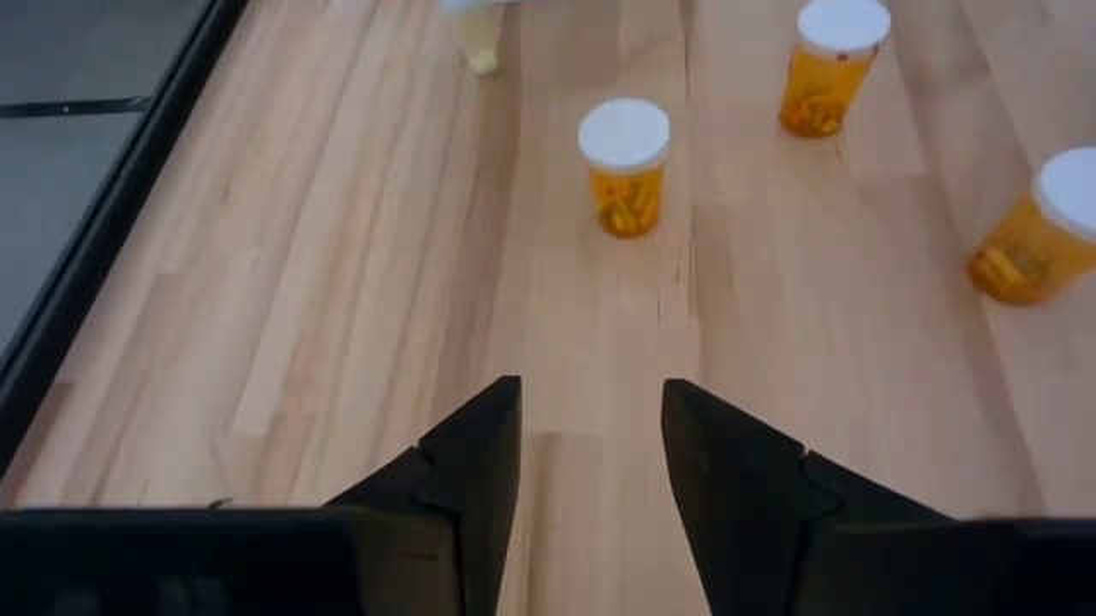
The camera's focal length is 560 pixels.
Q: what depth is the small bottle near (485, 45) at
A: 409 mm
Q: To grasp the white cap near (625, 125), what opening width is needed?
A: 44 mm
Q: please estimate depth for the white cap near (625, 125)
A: 279 mm
